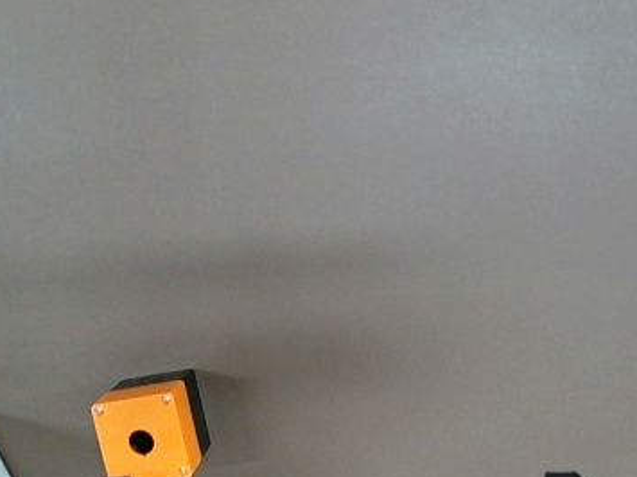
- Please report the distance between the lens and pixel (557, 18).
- Roughly 0.565 m.
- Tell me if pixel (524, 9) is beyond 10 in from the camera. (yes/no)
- Yes.
